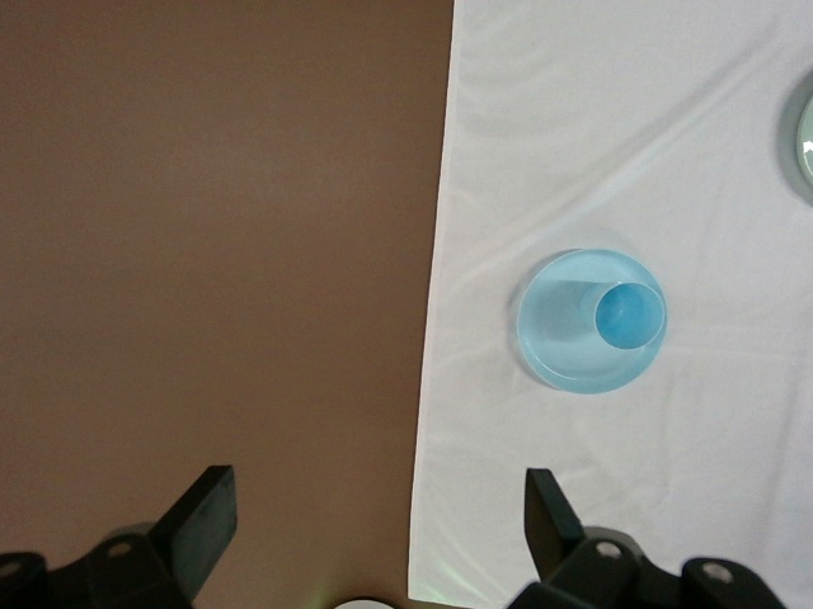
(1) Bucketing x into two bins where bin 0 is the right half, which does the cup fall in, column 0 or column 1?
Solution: Column 0
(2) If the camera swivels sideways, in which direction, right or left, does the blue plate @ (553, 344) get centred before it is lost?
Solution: Right
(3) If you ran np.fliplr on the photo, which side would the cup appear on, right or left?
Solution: Left
